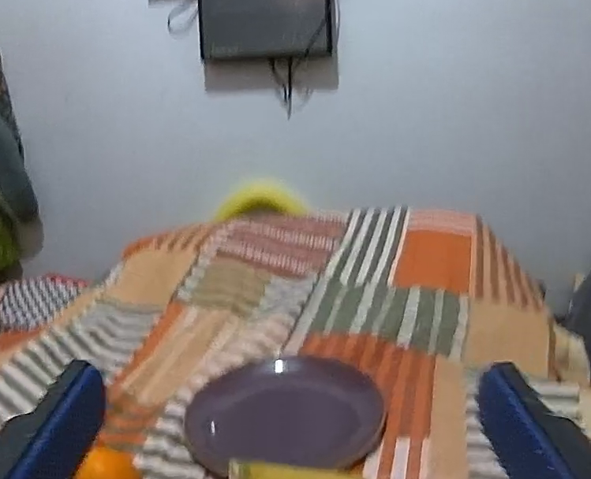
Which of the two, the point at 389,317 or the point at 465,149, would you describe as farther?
the point at 465,149

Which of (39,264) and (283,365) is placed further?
(39,264)

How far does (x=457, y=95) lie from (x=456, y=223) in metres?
0.70

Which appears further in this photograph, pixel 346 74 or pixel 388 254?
pixel 346 74

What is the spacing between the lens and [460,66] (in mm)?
1339

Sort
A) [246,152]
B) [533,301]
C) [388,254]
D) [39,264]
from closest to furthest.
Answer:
[533,301]
[388,254]
[246,152]
[39,264]

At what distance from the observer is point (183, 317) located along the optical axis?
2.092 ft

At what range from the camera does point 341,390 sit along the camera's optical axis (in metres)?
0.48

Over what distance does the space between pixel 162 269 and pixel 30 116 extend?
1.22 m

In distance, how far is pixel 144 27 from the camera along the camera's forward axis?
1410 mm

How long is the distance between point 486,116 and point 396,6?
16.89 inches

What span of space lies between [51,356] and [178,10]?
3.981 feet

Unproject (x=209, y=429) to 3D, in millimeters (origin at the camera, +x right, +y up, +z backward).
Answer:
(-81, -179, -430)

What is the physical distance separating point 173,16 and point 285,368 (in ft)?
4.16

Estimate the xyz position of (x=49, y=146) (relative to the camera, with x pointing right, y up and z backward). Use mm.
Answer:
(-883, 333, -1575)

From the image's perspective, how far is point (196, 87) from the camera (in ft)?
4.78

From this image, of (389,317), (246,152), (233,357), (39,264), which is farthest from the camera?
(39,264)

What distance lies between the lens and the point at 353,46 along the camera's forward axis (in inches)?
53.61

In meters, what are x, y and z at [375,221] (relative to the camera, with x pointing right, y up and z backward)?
(0.139, 0.031, -0.848)

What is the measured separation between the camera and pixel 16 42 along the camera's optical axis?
1460 mm

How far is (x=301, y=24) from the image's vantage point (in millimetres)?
1286

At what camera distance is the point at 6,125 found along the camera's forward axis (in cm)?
148.5

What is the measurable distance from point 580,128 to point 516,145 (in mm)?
236
